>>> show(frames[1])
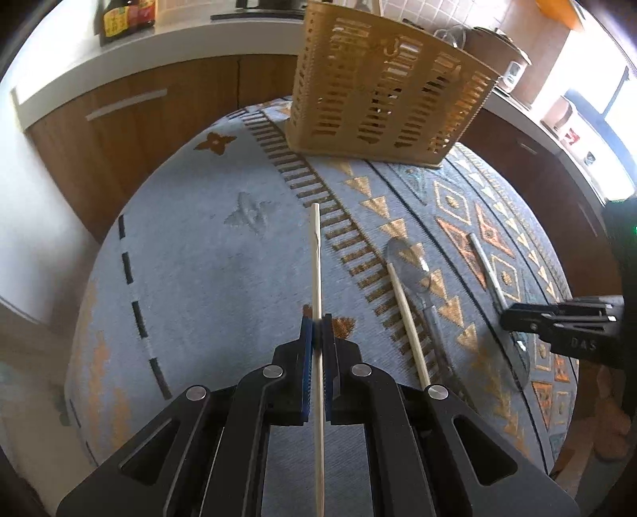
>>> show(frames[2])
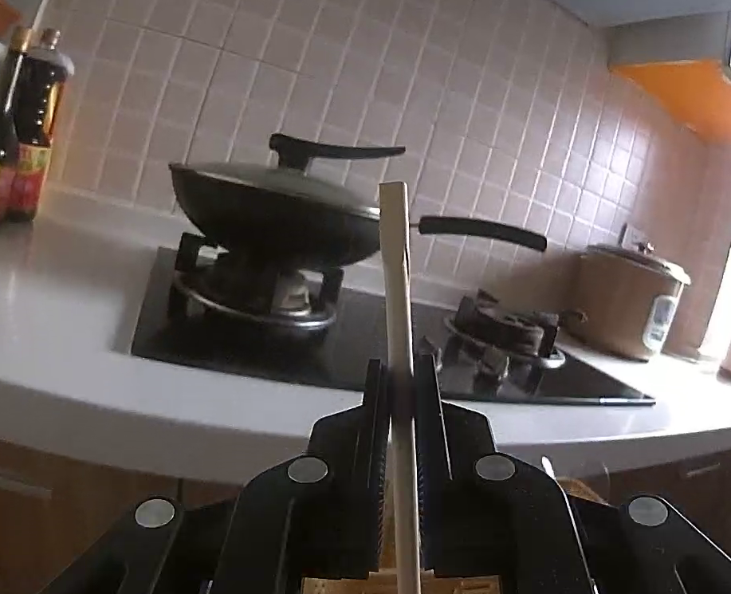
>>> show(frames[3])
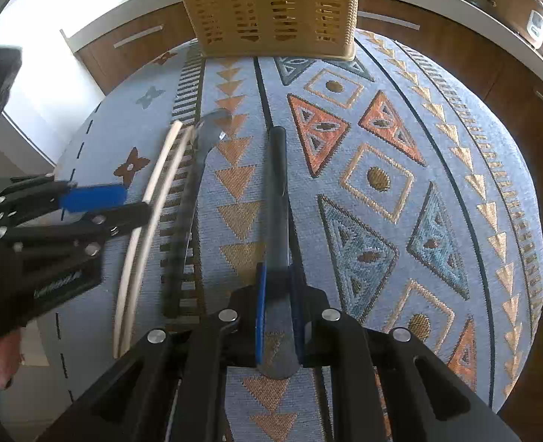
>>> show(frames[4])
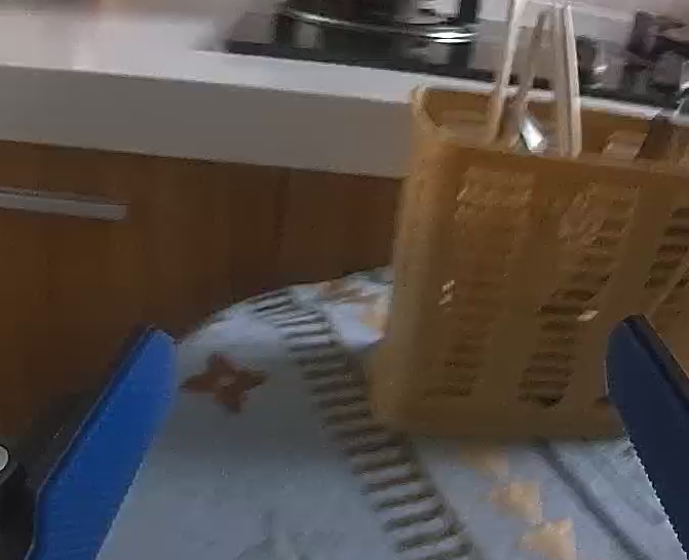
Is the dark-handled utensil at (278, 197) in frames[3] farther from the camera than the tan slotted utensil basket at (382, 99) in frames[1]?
no
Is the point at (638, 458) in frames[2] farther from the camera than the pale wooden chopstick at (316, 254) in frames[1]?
yes
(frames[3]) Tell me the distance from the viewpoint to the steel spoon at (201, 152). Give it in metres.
0.168
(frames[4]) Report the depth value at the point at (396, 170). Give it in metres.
0.391
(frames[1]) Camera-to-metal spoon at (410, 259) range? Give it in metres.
0.185
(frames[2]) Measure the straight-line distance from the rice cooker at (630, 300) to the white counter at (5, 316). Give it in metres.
1.108
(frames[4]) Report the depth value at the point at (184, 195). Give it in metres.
0.403
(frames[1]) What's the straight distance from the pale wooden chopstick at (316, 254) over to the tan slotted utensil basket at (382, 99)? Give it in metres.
0.147
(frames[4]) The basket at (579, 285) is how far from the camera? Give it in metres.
0.244
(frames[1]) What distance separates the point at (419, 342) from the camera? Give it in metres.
0.152
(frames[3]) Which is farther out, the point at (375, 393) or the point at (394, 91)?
point at (394, 91)
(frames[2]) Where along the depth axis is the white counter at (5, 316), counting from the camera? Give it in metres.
0.341
